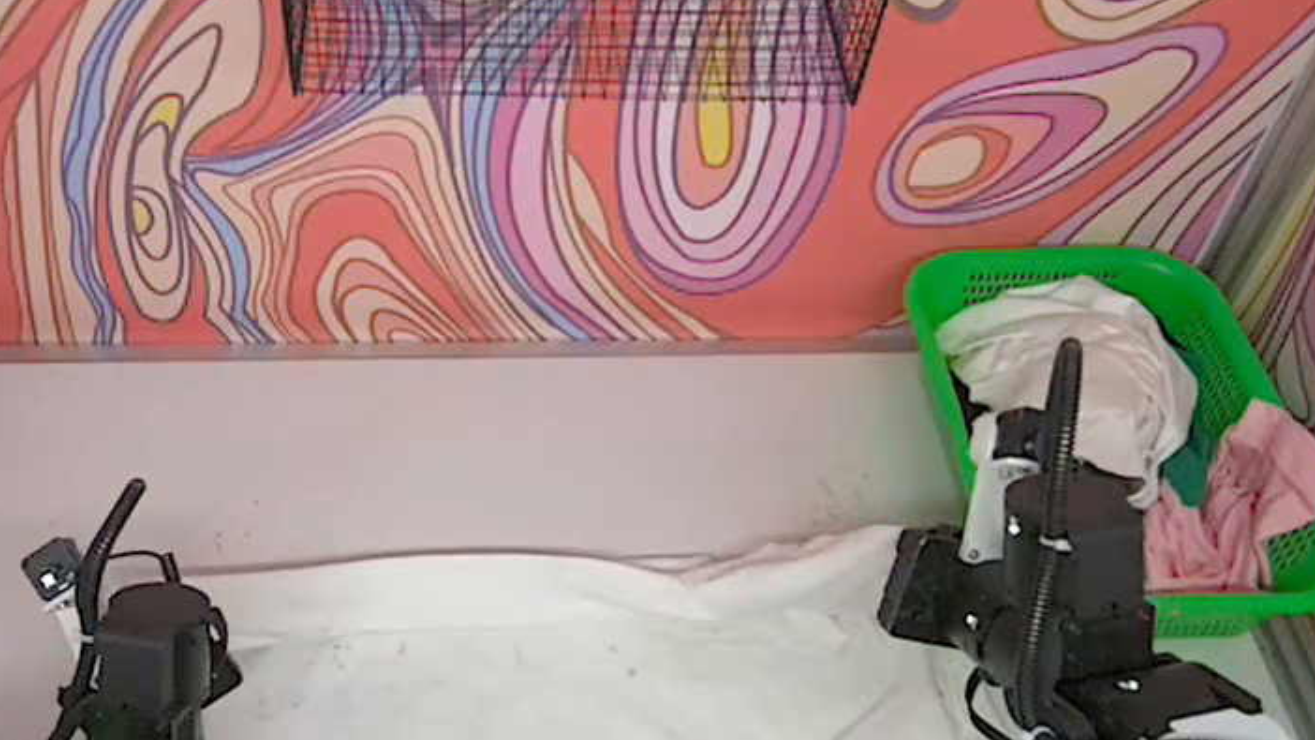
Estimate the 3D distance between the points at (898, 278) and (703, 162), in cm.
20.1
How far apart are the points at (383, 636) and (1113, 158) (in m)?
0.722
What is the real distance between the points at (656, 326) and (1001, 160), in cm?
32.6
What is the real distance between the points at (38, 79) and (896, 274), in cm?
72.8
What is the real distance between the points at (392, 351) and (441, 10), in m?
0.339
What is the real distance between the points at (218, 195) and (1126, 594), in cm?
78.7
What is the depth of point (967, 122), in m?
1.117
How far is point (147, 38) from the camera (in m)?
1.052
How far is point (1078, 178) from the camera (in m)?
1.160
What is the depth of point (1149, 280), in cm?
119.6
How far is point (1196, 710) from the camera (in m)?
0.626
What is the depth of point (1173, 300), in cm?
117.7
